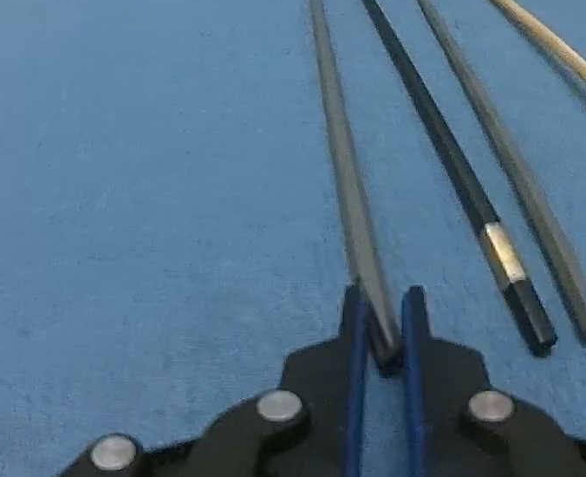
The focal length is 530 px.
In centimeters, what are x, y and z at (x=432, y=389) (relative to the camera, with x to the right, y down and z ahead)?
(2.3, 2.6, 8.7)

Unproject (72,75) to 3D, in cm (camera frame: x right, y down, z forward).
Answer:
(-9.7, -6.6, 20.7)

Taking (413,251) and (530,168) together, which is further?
(530,168)

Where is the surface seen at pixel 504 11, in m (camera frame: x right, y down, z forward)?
(0.107, -0.117, 0.242)

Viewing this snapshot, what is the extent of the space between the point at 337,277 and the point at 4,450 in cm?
9.9

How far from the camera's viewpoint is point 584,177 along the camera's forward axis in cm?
16.3

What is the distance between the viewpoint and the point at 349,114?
0.186 metres

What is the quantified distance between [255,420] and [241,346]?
50mm

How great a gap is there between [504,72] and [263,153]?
0.112 metres

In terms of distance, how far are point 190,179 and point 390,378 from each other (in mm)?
87

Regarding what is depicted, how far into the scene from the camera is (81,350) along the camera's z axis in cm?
12.8

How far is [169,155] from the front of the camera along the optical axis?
6.81 inches

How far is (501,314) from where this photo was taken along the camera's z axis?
0.131m

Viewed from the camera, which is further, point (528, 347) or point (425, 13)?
point (425, 13)

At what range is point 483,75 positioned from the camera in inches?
7.97

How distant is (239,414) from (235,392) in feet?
0.135

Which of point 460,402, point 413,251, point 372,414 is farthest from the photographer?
point 413,251

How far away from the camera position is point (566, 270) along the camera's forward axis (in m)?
0.134

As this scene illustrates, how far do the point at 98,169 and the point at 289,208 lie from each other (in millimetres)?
67

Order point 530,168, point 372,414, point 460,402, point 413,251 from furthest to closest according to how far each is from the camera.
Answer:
point 530,168 → point 413,251 → point 372,414 → point 460,402

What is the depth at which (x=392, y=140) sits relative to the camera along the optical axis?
0.176 meters

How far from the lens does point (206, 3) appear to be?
245 mm

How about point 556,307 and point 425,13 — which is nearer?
point 556,307
